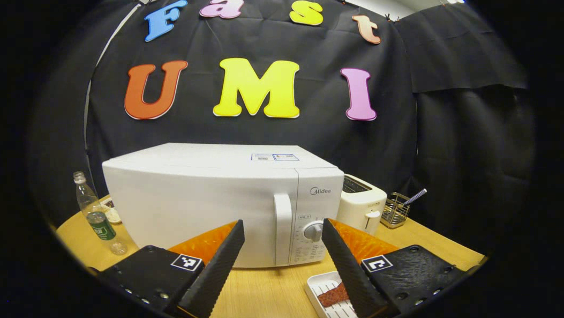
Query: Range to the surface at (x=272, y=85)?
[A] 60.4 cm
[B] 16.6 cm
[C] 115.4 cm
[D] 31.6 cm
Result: [A] 60.4 cm
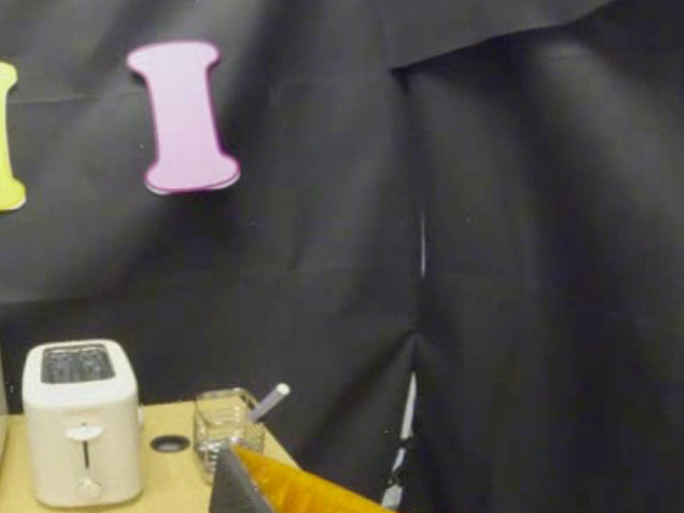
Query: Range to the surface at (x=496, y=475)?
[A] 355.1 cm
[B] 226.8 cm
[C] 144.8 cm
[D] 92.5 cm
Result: [D] 92.5 cm
